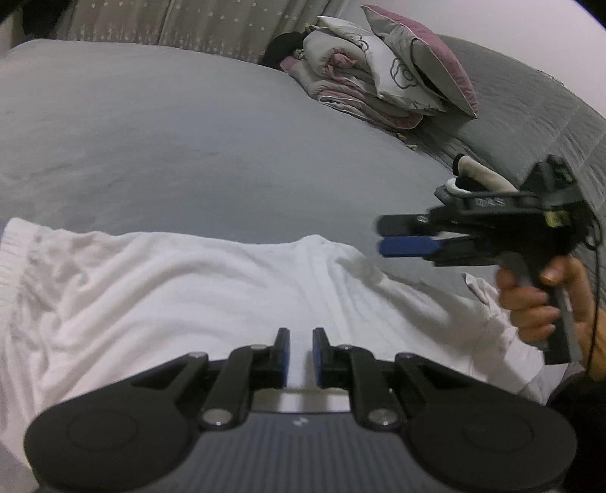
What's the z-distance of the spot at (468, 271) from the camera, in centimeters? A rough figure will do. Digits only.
39
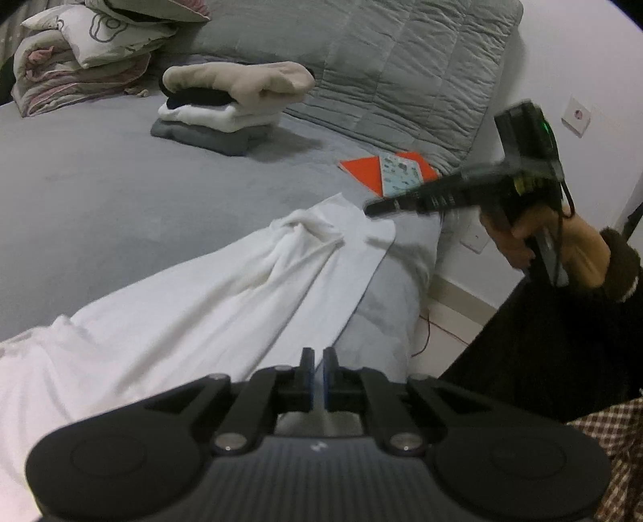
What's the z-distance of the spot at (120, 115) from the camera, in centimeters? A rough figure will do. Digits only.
49
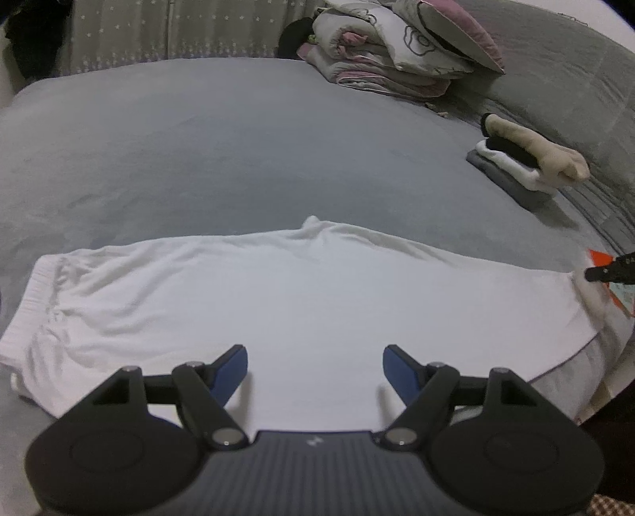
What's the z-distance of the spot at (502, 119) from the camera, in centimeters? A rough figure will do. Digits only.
48
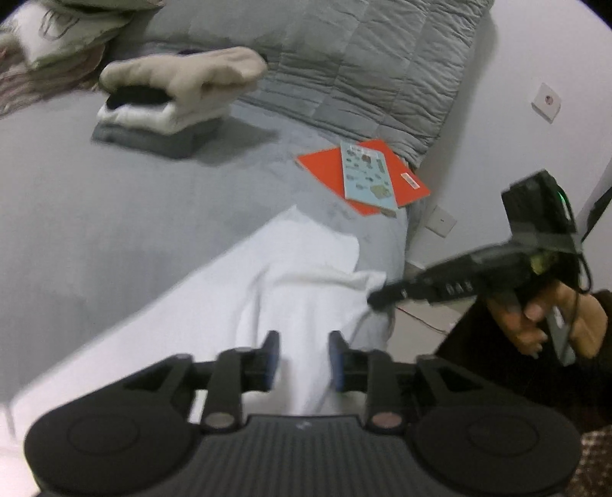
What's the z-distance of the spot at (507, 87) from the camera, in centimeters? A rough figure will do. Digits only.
53
